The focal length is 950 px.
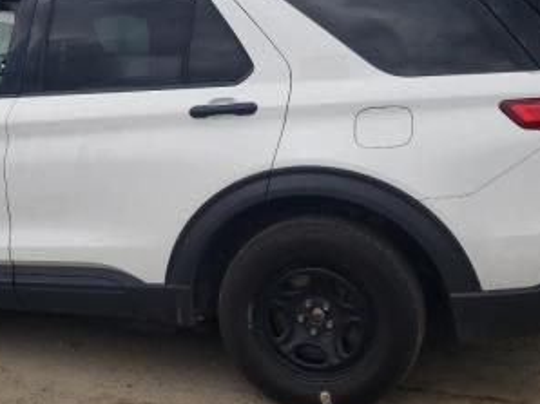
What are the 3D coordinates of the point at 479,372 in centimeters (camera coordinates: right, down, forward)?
(96, 79, 458)

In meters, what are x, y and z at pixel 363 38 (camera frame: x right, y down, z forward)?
(0.36, -0.65, 3.87)

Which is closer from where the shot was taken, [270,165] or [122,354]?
[270,165]

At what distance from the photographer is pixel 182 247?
396 cm

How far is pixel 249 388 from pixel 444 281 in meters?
1.07

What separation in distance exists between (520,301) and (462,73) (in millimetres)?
894

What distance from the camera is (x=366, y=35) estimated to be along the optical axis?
3.87m

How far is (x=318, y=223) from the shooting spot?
3823mm

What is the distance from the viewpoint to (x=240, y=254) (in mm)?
3919

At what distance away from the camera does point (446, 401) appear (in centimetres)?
423

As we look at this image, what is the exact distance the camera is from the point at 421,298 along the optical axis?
12.5 ft

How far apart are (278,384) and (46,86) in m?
1.65

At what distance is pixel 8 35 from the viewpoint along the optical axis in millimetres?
4310

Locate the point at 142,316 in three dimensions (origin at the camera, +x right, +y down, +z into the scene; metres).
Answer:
(-0.56, 0.50, 4.11)

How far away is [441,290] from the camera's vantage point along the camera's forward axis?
400 centimetres

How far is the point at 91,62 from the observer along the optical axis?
4.14 metres

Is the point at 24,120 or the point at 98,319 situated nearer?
the point at 24,120

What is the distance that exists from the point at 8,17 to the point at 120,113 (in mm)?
816

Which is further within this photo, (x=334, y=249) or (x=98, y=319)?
(x=98, y=319)

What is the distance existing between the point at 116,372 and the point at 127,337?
0.48 meters

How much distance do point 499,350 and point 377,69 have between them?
1774 millimetres
